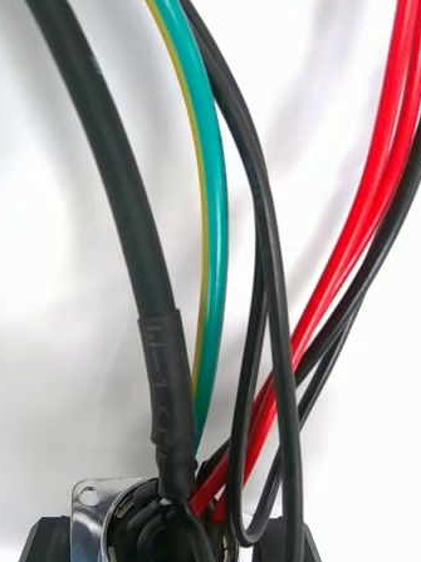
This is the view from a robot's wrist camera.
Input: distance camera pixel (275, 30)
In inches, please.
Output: 3.1 in.
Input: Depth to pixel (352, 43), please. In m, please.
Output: 0.080 m.
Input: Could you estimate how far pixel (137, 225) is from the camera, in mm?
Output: 62 mm.
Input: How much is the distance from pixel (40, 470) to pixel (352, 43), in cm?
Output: 10.5 cm.
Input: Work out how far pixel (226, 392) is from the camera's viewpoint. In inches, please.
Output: 4.0 in.
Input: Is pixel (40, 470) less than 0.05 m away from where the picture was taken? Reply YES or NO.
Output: NO.
